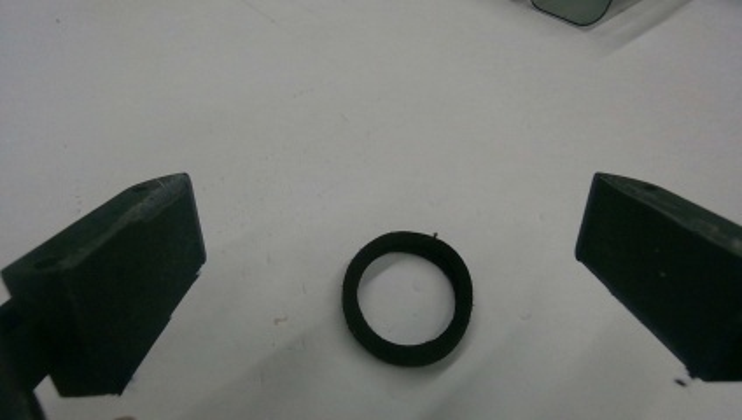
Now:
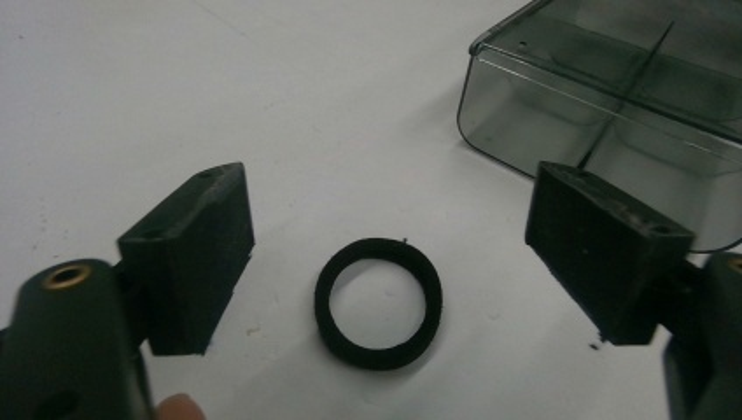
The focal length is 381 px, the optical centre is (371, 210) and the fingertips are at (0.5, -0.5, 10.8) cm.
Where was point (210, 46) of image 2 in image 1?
[240, 33]
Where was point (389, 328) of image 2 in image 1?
[416, 323]
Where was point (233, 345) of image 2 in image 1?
[260, 334]
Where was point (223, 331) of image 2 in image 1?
[250, 319]
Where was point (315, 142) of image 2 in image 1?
[344, 132]
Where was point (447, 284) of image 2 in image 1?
[479, 281]
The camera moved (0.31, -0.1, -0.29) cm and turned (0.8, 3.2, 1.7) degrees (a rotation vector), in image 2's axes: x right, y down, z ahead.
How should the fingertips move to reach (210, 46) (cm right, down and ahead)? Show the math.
Same point in image 1: (240, 33)
Lens distortion: small
Corrected for the turn = (240, 33) rotated by (-0.8, -3.2, -1.7) degrees = (211, 40)
Shift in y = 40 - 46 = -6 px, too small to triangulate
Depth by eye ≈ 24.3 cm
Right of the camera = (x - centre x) · depth / focal length = (210 - 371) · 24.3 / 381 = -10.3 cm
Down from the camera = (y - centre y) · depth / focal length = (46 - 210) · 24.3 / 381 = -10.5 cm
Offset = (right, down, depth) - fingertips = (-10.3, -10.5, 24.3) - (0.5, -0.5, 10.8) = (-10.8, -10.0, 13.5) cm
Between the fingers? no
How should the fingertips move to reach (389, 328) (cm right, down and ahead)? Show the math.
Same point in image 1: (416, 323)
Lens distortion: small
Corrected for the turn = (416, 323) rotated by (-0.8, -3.2, -1.7) degrees = (398, 327)
Shift in x = 398 - 389 = 9 px, too small to triangulate
Depth by eye ≈ 12.6 cm
Right of the camera = (x - centre x) · depth / focal length = (389 - 371) · 12.6 / 381 = 0.6 cm
Down from the camera = (y - centre y) · depth / focal length = (328 - 210) · 12.6 / 381 = 3.9 cm
Offset = (right, down, depth) - fingertips = (0.6, 3.9, 12.6) - (0.5, -0.5, 10.8) = (0.1, 4.4, 1.8) cm
Between the fingers? no
